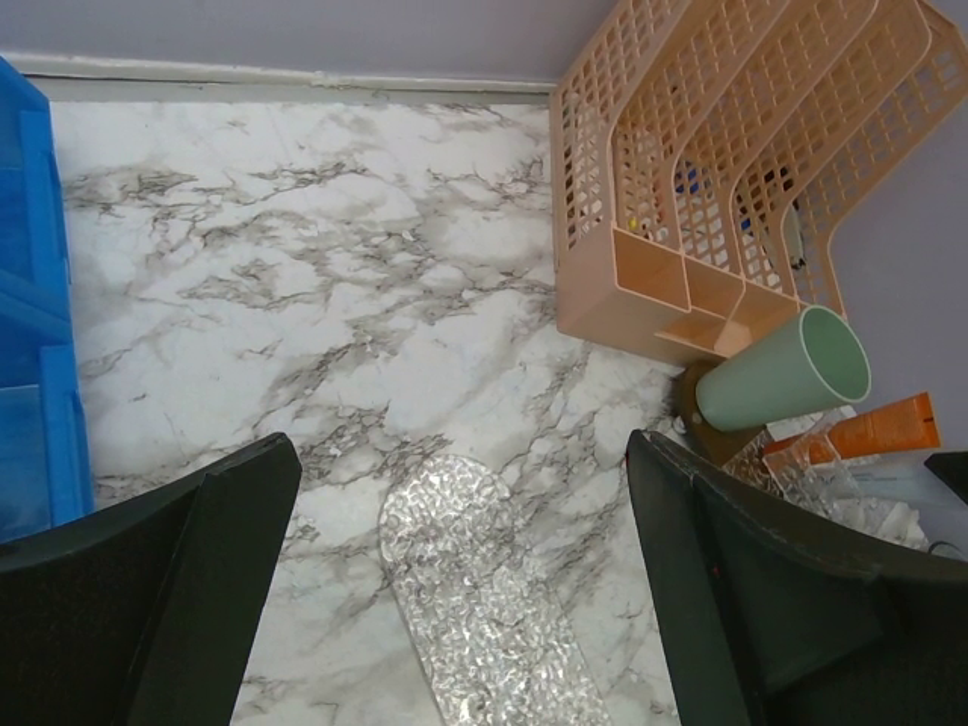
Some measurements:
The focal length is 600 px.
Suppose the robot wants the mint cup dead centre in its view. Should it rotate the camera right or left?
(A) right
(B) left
(A)
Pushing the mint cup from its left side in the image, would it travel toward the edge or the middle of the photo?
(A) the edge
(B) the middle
(A)
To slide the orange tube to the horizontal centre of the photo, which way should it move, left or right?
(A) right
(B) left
(B)
